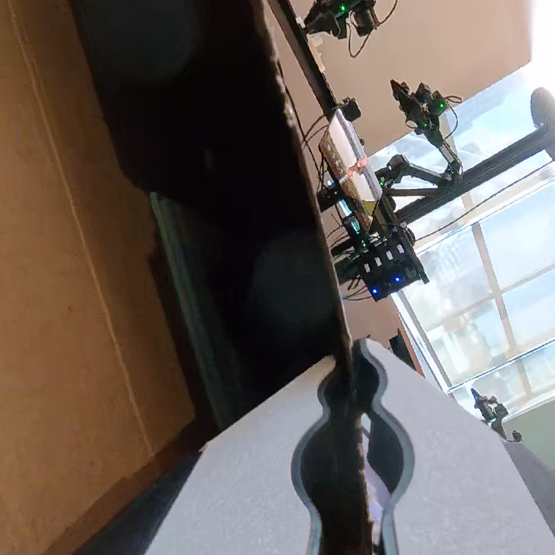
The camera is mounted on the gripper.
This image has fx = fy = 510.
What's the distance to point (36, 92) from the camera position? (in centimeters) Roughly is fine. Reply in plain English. Point (36, 92) sits 16 centimeters from the camera.
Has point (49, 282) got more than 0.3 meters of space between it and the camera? no
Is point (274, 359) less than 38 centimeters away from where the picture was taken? yes
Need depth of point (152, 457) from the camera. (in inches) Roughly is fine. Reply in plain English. From the viewpoint of this photo, point (152, 457) is 5 inches away.
